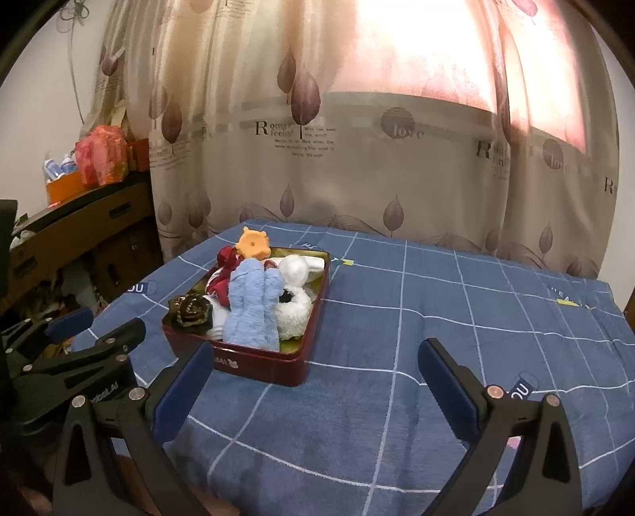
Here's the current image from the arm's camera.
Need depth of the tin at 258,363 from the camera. 22.2 cm
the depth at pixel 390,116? 45.0 cm
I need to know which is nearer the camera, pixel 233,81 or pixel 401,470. pixel 401,470
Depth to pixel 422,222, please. 55.0 cm
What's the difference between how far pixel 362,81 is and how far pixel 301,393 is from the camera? 20.8 cm
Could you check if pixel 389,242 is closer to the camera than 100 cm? yes
